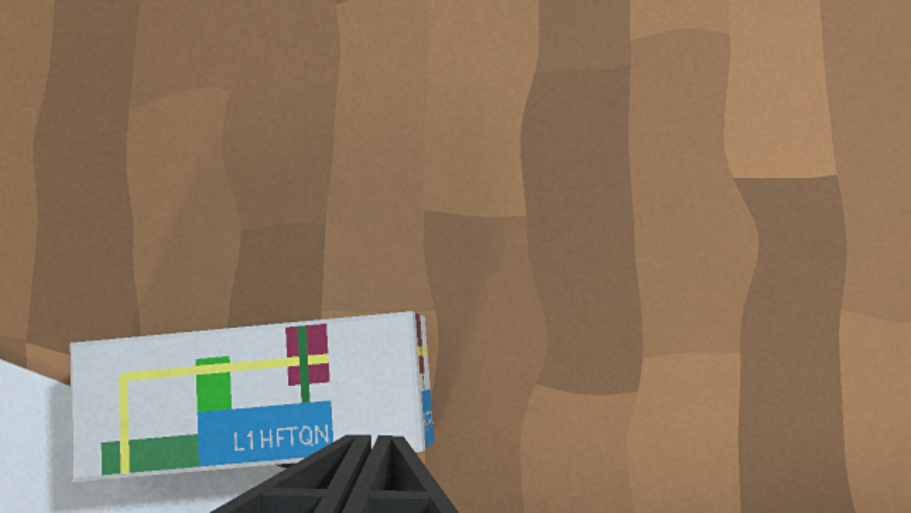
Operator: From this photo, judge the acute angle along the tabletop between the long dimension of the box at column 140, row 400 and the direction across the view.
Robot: ~5°
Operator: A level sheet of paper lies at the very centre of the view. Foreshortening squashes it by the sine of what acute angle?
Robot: ~82°
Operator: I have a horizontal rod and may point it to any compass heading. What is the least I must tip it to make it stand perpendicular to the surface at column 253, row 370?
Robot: ~90°
